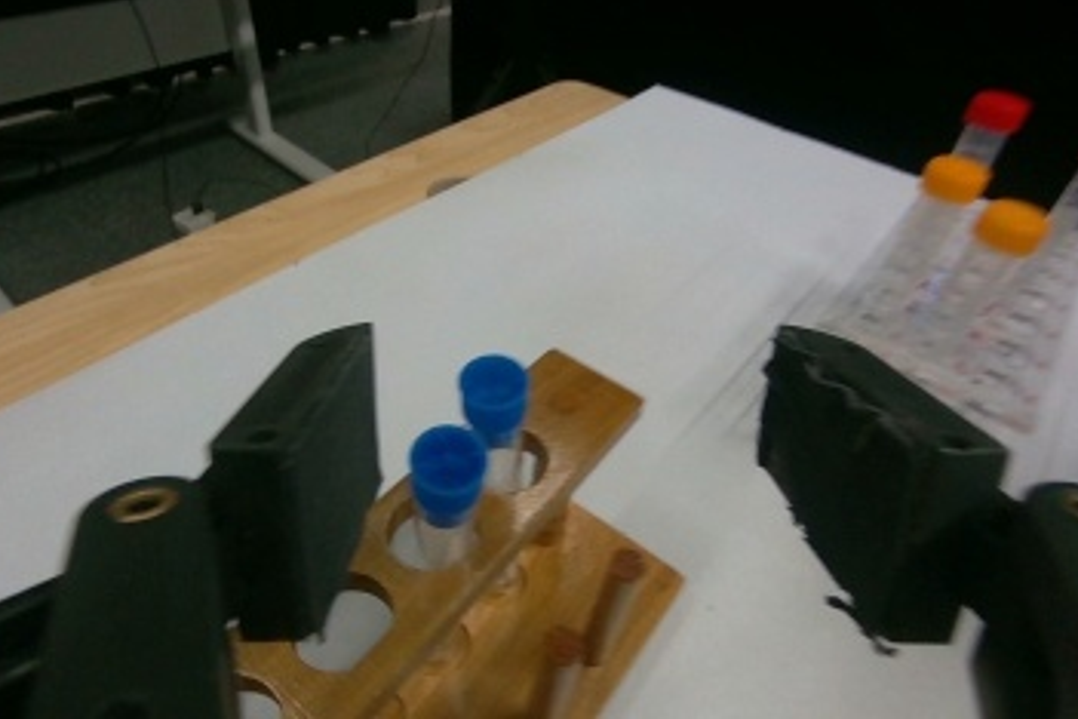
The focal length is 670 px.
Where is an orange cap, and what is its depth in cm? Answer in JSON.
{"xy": [1015, 219], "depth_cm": 22.8}
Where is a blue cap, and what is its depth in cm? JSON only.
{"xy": [449, 453], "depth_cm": 13.7}
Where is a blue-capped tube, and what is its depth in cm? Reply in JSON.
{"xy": [492, 376], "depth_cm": 15.5}
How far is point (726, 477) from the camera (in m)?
0.290
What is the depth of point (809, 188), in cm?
48.7
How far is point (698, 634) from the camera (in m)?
0.237
